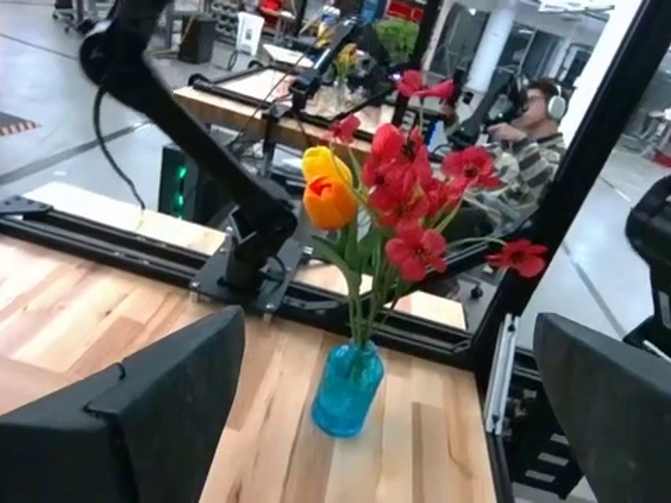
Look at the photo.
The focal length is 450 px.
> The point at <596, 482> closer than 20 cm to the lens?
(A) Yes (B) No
(A) Yes
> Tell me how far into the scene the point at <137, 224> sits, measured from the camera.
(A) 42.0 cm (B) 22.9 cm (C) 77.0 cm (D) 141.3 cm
(C) 77.0 cm
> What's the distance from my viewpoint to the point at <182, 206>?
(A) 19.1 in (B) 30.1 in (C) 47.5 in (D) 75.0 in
(D) 75.0 in
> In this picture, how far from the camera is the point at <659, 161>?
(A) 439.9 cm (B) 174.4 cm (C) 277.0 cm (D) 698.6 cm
(A) 439.9 cm
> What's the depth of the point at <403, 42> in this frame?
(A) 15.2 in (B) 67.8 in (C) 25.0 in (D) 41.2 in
(B) 67.8 in
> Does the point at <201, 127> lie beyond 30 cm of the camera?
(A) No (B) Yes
(B) Yes
